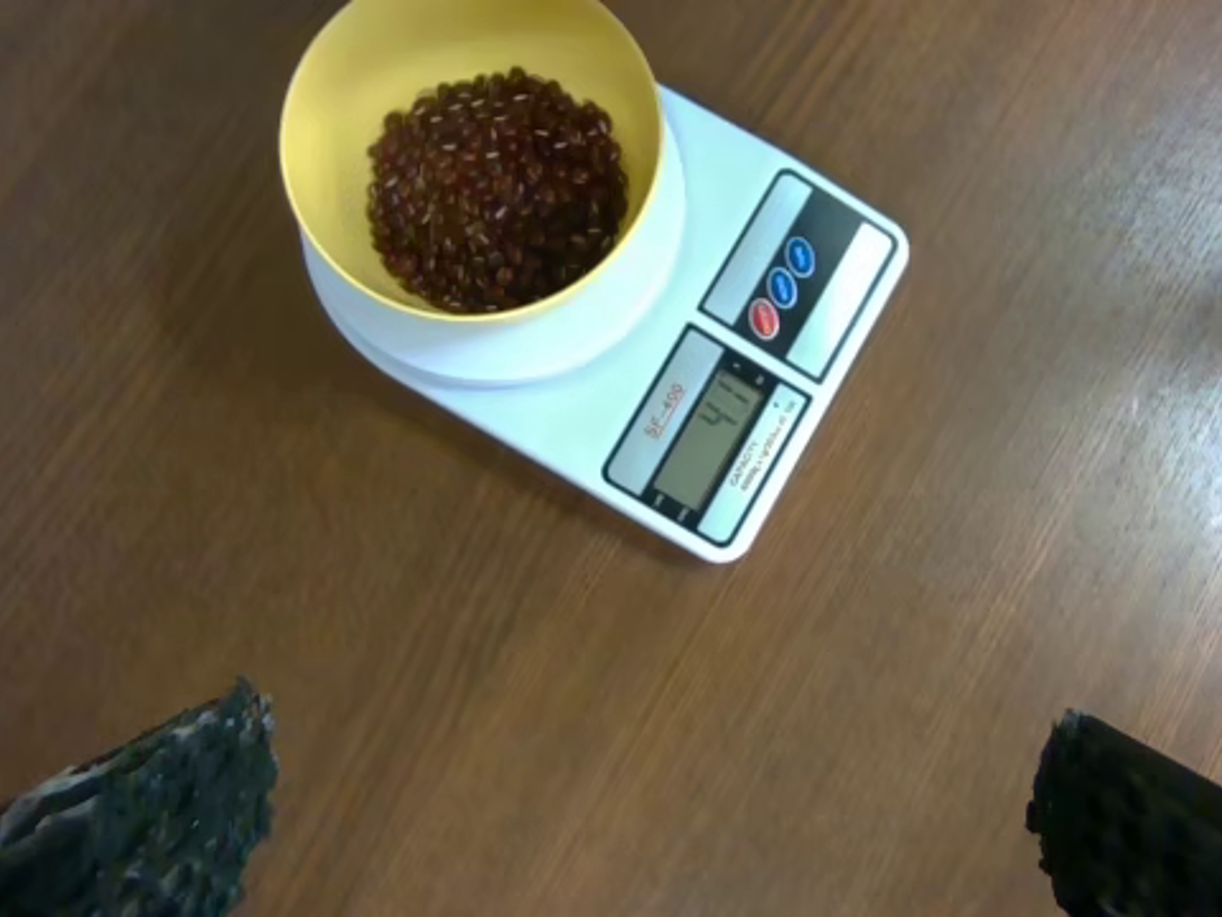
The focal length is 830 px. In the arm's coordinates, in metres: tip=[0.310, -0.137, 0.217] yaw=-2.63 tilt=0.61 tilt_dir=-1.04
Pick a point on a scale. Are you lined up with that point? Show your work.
Scale: at (658, 390)
Going straight down, the gripper lands at: (673, 635)
Gap right in the picture ≈ -0.007 m
Gap up in the picture ≈ 0.091 m
Picture right, in the arm's axes = (cos(yaw), sin(yaw)) = (cos(-2.63), sin(-2.63)) = (-0.872, -0.490)
Picture up, in the arm's axes = (-sin(yaw), cos(yaw)) = (0.490, -0.872)
Move = gap right * picture right + gap up * picture up = -0.007 * (-0.872, -0.490) + 0.091 * (0.490, -0.872) = (0.051, -0.076) m
New position = tip + move = (0.310, -0.137) + (0.051, -0.076) = (0.361, -0.213) m
Length of the move = sqrt(0.051^2 + (-0.076)^2) = 0.092 m
Lined up (within 0.02 m)? 0.092 >= 0.02, so no
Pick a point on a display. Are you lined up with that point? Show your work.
Display: at (714, 429)
Going straight down, the gripper lands at: (673, 635)
Gap right in the picture ≈ 0.014 m
Gap up in the picture ≈ 0.078 m
Picture right, in the arm's axes = (cos(yaw), sin(yaw)) = (cos(-2.63), sin(-2.63)) = (-0.872, -0.490)
Picture up, in the arm's axes = (-sin(yaw), cos(yaw)) = (0.490, -0.872)
Move = gap right * picture right + gap up * picture up = 0.014 * (-0.872, -0.490) + 0.078 * (0.490, -0.872) = (0.026, -0.075) m
New position = tip + move = (0.310, -0.137) + (0.026, -0.075) = (0.336, -0.212) m
Length of the move = sqrt(0.026^2 + (-0.075)^2) = 0.079 m
Lined up (within 0.02 m)? 0.079 >= 0.02, so no
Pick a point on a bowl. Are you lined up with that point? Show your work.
Bowl: at (398, 47)
Going straight down, the gripper lands at: (673, 635)
Gap right in the picture ≈ -0.095 m
Gap up in the picture ≈ 0.200 m
Picture right, in the arm's axes = (cos(yaw), sin(yaw)) = (cos(-2.63), sin(-2.63)) = (-0.872, -0.490)
Picture up, in the arm's axes = (-sin(yaw), cos(yaw)) = (0.490, -0.872)
Move = gap right * picture right + gap up * picture up = -0.095 * (-0.872, -0.490) + 0.200 * (0.490, -0.872) = (0.181, -0.128) m
New position = tip + move = (0.310, -0.137) + (0.181, -0.128) = (0.491, -0.265) m
Length of the move = sqrt(0.181^2 + (-0.128)^2) = 0.222 m
Lined up (within 0.02 m)? 0.222 >= 0.02, so no
